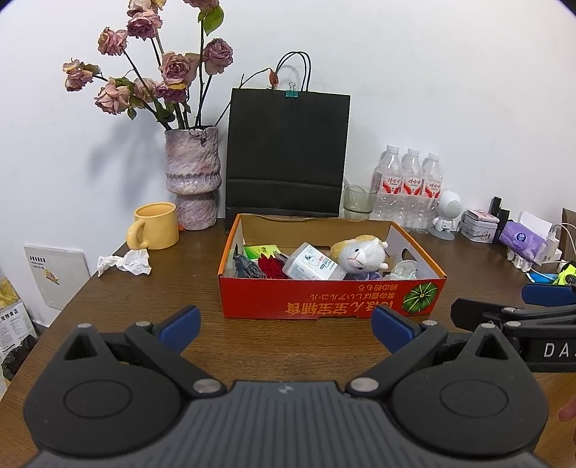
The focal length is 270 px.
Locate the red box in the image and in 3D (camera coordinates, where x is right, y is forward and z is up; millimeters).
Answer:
(331, 302), at (62, 355, -83)

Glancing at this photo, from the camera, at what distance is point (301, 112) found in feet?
1.700

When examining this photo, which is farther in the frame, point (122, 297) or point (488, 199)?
point (488, 199)

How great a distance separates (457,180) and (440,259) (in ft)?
0.972

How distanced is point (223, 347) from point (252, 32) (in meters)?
0.684

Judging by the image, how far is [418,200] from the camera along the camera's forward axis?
25.84 inches

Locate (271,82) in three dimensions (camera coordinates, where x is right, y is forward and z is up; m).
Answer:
(-0.031, 0.519, 0.352)

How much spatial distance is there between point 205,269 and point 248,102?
354 millimetres

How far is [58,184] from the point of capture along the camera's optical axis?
665mm

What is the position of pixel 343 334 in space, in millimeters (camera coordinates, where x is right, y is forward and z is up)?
(79, 349, -127)

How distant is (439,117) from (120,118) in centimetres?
89.8

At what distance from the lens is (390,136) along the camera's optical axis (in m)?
0.635

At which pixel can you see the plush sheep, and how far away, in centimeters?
(362, 254), 38.8 centimeters

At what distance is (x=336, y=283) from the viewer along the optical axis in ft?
1.109

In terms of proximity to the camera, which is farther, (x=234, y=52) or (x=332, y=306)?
(x=234, y=52)

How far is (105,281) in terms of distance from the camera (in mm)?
408

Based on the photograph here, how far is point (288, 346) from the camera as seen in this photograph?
0.325 meters

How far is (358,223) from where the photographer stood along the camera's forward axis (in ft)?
1.813

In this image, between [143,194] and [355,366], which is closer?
[355,366]
